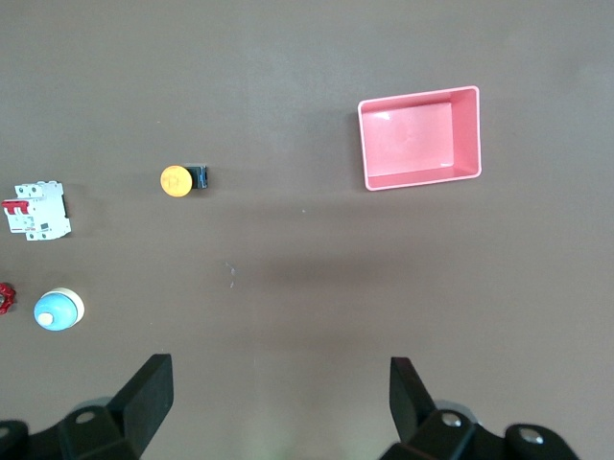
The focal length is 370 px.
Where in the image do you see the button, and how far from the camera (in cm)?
(175, 180), 45.8 cm

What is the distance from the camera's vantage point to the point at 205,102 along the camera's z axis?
51.0cm

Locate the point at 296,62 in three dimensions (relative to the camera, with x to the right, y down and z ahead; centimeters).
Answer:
(-1.7, -22.7, 49.7)

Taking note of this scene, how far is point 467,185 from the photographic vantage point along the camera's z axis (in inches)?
21.01

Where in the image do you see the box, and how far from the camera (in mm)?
(423,178), 495 mm

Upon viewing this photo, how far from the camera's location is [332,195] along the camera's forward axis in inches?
21.22

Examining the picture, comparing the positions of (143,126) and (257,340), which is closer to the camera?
(143,126)

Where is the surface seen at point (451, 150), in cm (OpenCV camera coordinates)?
(20.0, -11.4, 52.1)

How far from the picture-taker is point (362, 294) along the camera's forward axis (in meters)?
0.574

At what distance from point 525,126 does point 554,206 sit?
12.7cm

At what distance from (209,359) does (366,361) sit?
0.835 ft

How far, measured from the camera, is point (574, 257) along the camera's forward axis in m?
0.557

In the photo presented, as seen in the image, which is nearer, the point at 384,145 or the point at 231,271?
the point at 384,145

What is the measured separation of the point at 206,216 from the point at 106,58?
0.817 feet

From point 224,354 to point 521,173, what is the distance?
0.530 metres

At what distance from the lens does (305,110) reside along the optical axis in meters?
0.512

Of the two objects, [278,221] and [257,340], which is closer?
[278,221]

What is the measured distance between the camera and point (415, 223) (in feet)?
1.797

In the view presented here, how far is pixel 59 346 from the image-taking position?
0.601 meters
